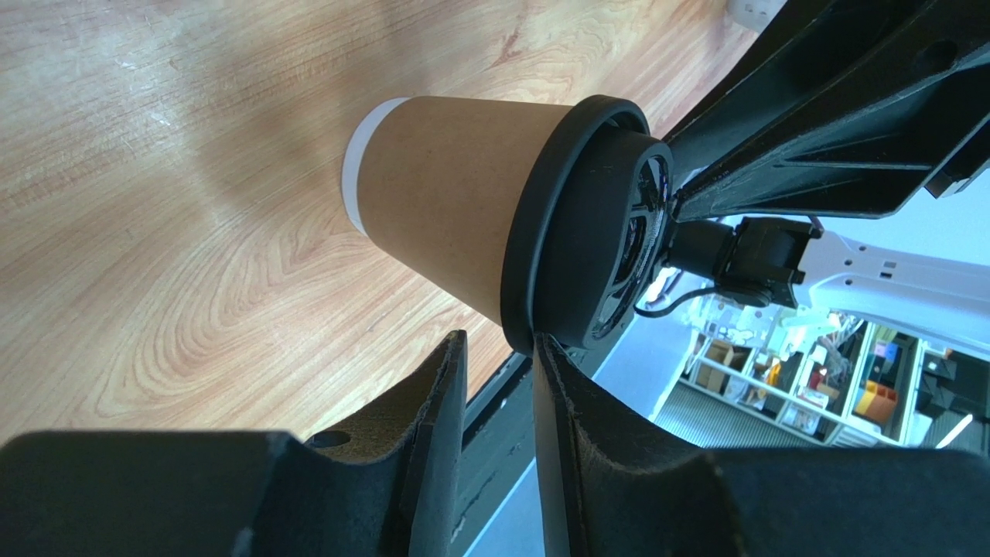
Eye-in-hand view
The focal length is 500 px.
| the black lid at 582,220 lateral displacement | Right 0.022m. |
| gripper advance to level with the black lid at 582,220 | 0.017m. |
